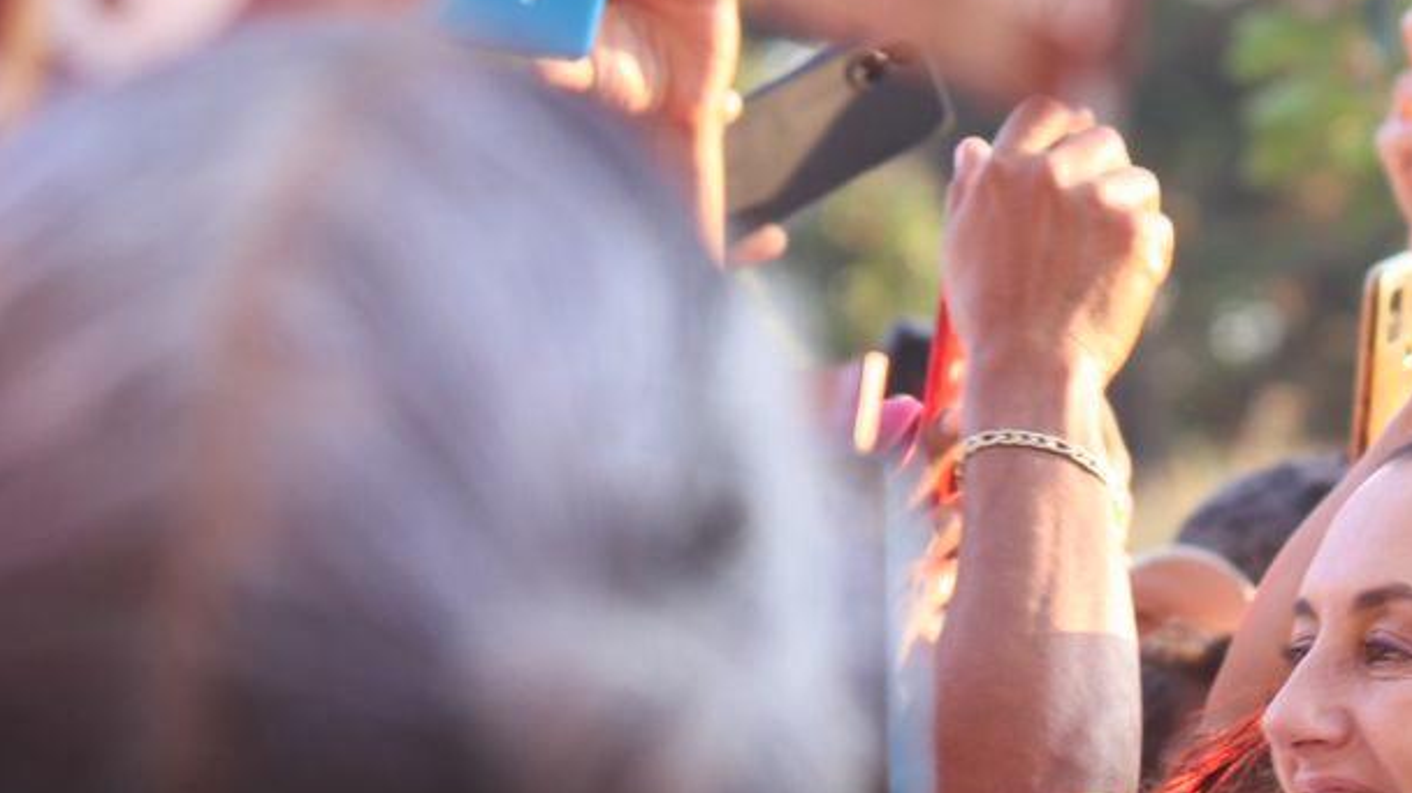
Need depth of the black smartphone @ (828, 128) from the camera. Use feet. Answer in JSON.
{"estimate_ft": 8.8}
